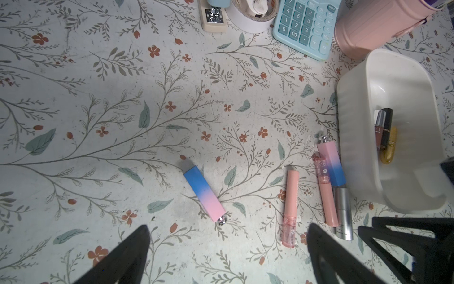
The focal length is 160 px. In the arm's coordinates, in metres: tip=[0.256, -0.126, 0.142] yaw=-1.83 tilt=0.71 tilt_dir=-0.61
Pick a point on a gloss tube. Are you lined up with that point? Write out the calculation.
Gloss tube: pixel (289, 225)
Spot straight below the gripper: (202, 202)
Offset right in the image ~ 0.128 m
Offset up in the image ~ -0.037 m
Image right, in the arm's axes = (cos(yaw), sin(yaw)) = (cos(-1.83), sin(-1.83)) = (-0.256, -0.967)
Image up, in the arm's axes = (-sin(yaw), cos(yaw)) = (0.967, -0.256)
Move = offset right * image right + offset up * image up = 0.128 * (-0.256, -0.967) + (-0.037) * (0.967, -0.256) = (-0.069, -0.114) m
Goal = tip + move = (0.256, -0.126) + (-0.069, -0.114) = (0.187, -0.240) m
Distance to move = sqrt((-0.069)**2 + (-0.114)**2) = 0.133 m
Lined up (within 0.02 m)? 0.133 >= 0.02, so no
